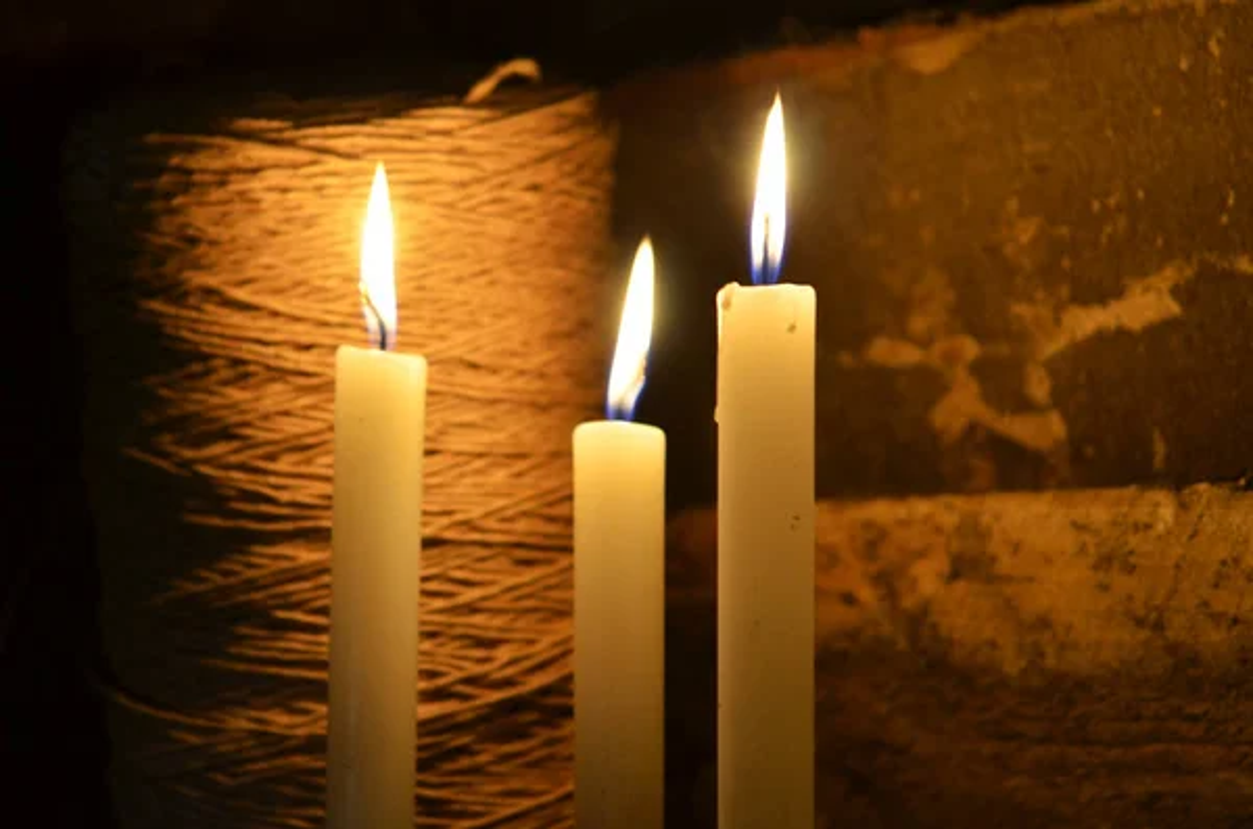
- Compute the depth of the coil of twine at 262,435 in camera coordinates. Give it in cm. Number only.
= 49.8
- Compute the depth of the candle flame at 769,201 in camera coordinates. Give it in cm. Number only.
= 40.2
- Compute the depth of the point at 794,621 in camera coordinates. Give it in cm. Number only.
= 38.0
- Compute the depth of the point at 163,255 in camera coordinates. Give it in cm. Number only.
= 51.7
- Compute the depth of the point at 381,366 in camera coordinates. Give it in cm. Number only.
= 41.1
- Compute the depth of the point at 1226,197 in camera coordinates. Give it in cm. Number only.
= 46.7
